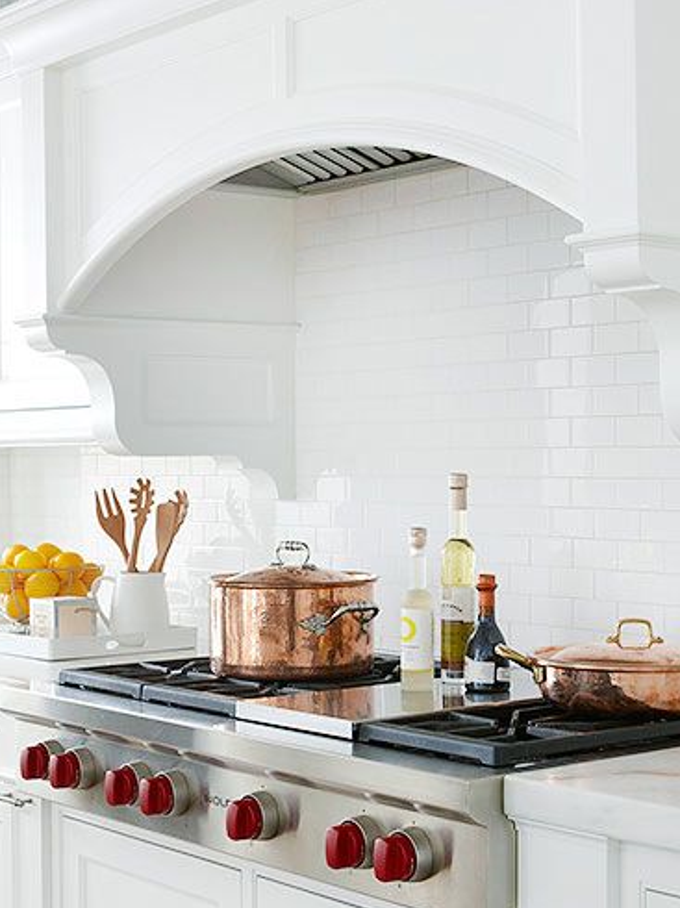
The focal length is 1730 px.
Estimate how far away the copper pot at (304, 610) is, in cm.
309.4
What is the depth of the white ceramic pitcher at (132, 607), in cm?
382.8
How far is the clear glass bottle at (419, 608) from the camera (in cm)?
296.3
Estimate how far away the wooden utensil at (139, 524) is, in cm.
400.4
